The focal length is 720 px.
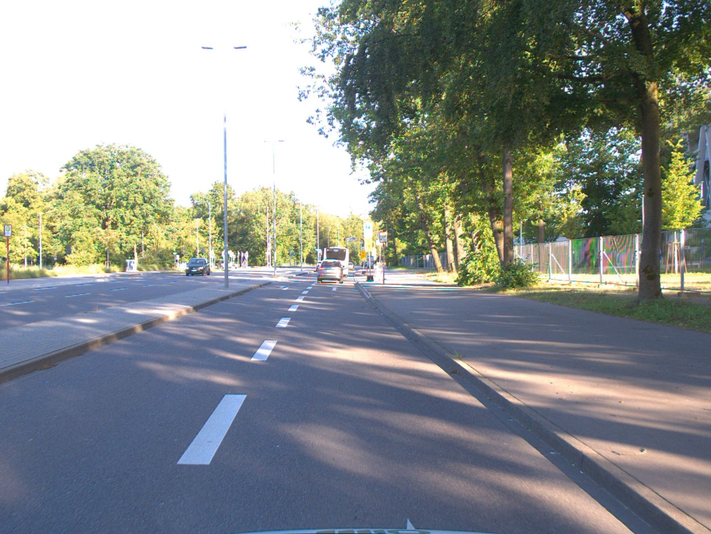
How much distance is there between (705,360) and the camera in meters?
9.54

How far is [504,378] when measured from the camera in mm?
8993

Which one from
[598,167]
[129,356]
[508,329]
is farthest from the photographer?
[598,167]

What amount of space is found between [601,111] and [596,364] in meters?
9.36

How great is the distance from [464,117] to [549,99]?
2579 mm

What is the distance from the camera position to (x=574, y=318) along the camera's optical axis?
16206mm

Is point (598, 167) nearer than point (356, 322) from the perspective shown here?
No

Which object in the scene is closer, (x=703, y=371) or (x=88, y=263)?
(x=703, y=371)

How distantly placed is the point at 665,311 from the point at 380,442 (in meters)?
11.6

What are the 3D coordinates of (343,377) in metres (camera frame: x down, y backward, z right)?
(1.42, -9.68, -0.16)

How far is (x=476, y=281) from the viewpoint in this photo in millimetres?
35873

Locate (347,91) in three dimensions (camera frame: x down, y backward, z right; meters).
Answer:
(-3.70, -15.87, -0.19)

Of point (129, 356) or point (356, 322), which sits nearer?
point (129, 356)

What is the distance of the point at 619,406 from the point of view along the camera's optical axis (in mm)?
7114

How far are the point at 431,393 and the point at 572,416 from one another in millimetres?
2132

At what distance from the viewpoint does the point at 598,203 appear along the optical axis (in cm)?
6466

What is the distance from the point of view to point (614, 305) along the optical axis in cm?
1803

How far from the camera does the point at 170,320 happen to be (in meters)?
17.7

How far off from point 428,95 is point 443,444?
50.3ft

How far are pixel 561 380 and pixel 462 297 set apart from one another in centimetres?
1713

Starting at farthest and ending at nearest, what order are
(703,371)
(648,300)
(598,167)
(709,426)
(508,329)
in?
(598,167) → (648,300) → (508,329) → (703,371) → (709,426)

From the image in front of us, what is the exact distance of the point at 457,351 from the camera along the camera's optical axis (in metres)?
11.5

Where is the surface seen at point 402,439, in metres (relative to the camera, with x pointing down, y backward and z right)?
(1.45, -6.35, 0.41)
